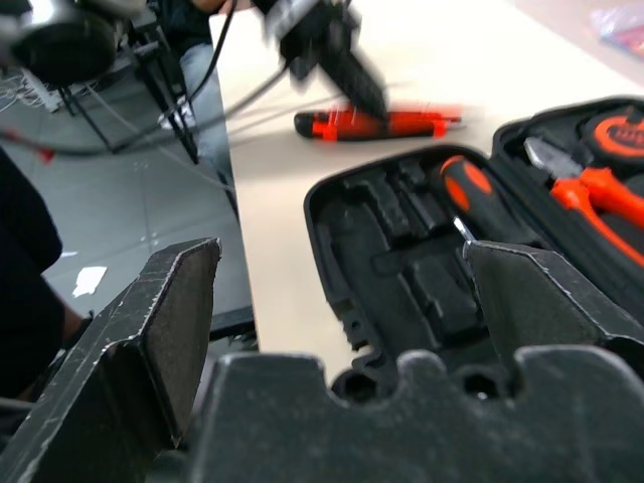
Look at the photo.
* **farther one between the point at (161, 261) and the point at (350, 318):** The point at (350, 318)
* **closer: the point at (267, 219) or the point at (600, 213):** The point at (600, 213)
* **sensor-to-point at (530, 325) distance:** 75 mm
* **lens-to-point at (48, 71) distance:** 255 mm
